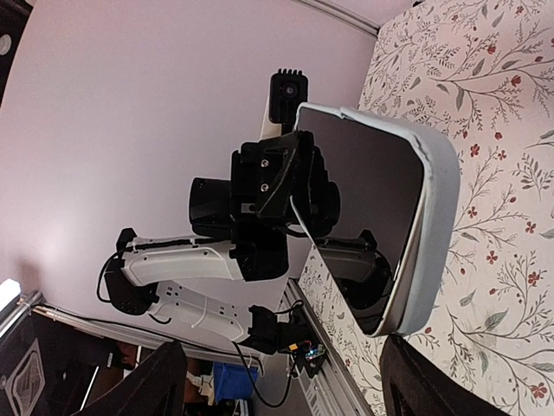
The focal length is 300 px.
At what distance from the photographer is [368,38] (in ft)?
2.299

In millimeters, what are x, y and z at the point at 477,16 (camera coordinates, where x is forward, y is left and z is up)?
(311, -301, 289)

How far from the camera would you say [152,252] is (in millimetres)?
389

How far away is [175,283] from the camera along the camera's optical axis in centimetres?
48.6

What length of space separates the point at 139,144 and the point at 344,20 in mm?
619

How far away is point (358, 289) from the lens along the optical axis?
0.338ft

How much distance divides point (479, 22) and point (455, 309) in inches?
15.87

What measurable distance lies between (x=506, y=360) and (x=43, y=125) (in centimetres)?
96.9

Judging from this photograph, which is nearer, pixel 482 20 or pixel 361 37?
pixel 482 20

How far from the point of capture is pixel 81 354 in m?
0.767

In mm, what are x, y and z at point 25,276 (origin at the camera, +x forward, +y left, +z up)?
(638, 752, -208)

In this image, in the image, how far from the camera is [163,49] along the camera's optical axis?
0.606m

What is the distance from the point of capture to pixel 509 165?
252 millimetres

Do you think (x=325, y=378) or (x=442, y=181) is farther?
(x=325, y=378)

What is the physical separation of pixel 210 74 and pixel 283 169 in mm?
555

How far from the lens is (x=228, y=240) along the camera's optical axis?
363 millimetres

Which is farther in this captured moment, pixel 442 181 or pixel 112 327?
pixel 112 327

